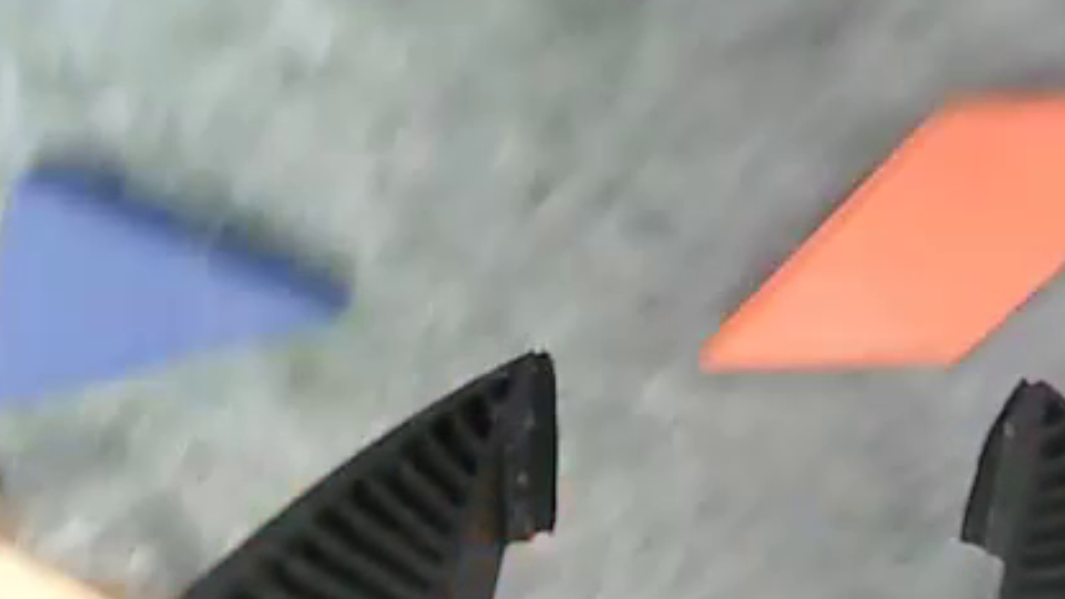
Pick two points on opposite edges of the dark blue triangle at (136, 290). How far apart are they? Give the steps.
Actual size ≈ 3.1 cm
Edge pixels: (101, 163), (157, 365)
Size in pixels = √((157 - 101)² + (365 - 163)²) = 210 px
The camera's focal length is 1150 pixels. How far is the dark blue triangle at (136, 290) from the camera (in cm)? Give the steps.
Distance = focal length · actual size / size in pixels = 1150 · 3.1 / 210 = 17.0 cm
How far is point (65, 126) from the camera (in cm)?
17.0
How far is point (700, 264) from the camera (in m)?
0.17
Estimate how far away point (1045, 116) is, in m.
0.15
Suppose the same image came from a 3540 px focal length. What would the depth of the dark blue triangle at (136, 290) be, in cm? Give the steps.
Distance = focal length · actual size / size in pixels = 3540 · 3.1 / 210 = 52.3 cm
